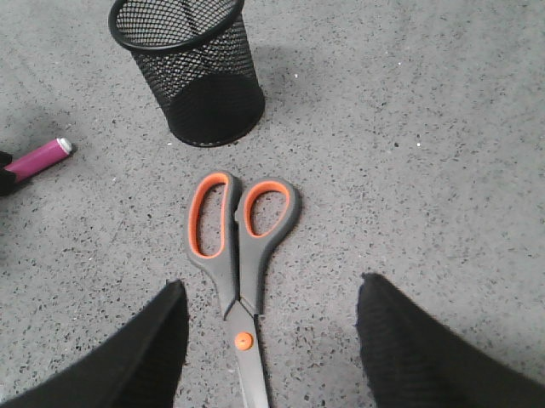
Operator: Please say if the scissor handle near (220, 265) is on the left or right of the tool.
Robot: The answer is left.
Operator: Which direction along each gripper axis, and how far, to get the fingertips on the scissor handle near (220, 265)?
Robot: Shift 3.3 centimetres left, 6.0 centimetres down and 12.7 centimetres forward.
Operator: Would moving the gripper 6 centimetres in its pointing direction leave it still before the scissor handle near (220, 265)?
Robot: yep
